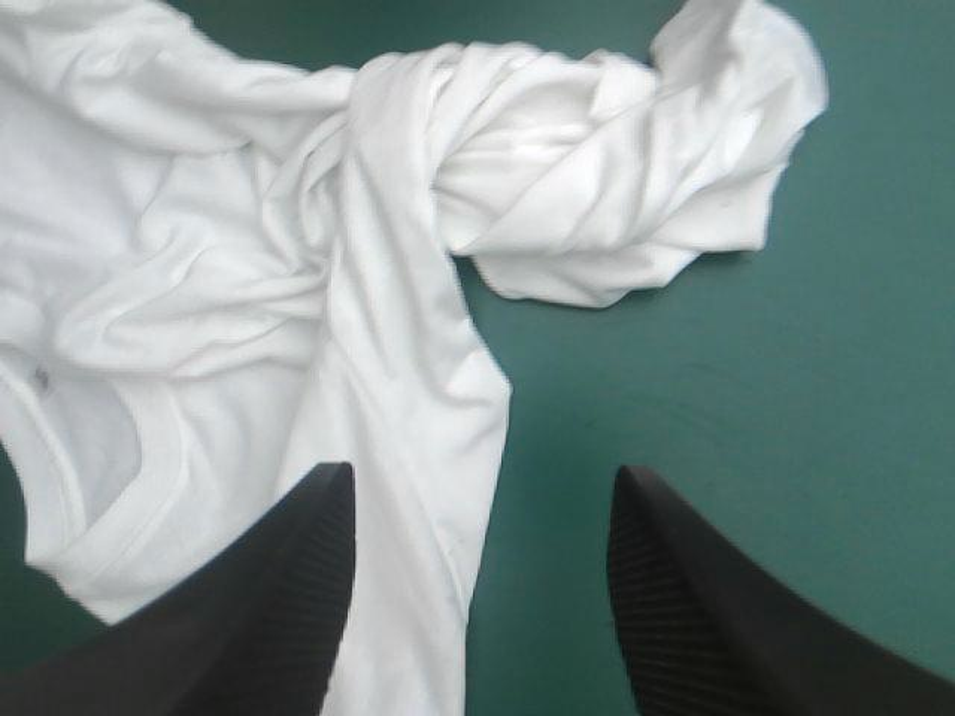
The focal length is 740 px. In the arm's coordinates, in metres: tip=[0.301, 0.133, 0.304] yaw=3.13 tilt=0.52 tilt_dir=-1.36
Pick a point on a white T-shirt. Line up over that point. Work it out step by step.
White T-shirt: at (233, 312)
Going straight down, the gripper lands at: (532, 466)
Error right in the picture ≈ -0.113 m
Error up in the picture ≈ 0.058 m
Picture right, in the arm's axes = (cos(yaw), sin(yaw)) = (cos(3.13), sin(3.13)) = (-1.000, 0.012)
Picture up, in the arm's axes = (-sin(yaw), cos(yaw)) = (-0.012, -1.000)
Move = error right * picture right + error up * picture up = -0.113 * (-1.000, 0.012) + 0.058 * (-0.012, -1.000) = (0.112, -0.059) m
New position = tip + move = (0.301, 0.133) + (0.112, -0.059) = (0.413, 0.074) m
Length of the move = sqrt(0.112^2 + (-0.059)^2) = 0.127 m
Lined up already (within 0.02 m)? 0.127 >= 0.02, so no
